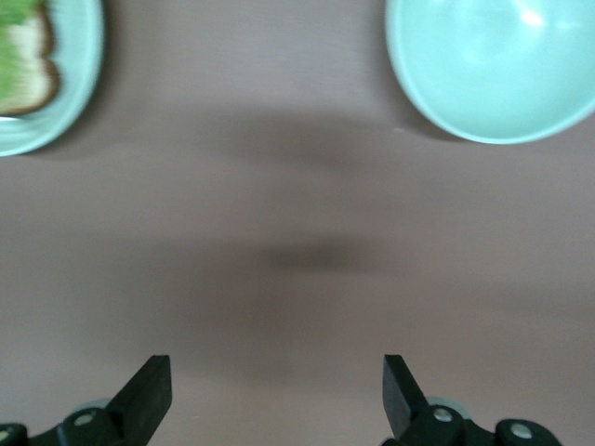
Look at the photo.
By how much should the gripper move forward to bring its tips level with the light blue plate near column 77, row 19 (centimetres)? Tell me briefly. About 9.4 centimeters, forward only.
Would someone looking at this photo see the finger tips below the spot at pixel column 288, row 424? No.
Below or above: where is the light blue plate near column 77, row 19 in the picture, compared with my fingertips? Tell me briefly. In the picture, the light blue plate near column 77, row 19 is above the fingertips.
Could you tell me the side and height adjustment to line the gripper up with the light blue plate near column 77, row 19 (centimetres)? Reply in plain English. 14.0 centimeters to the left and 19.5 centimeters up in the gripper's frame.
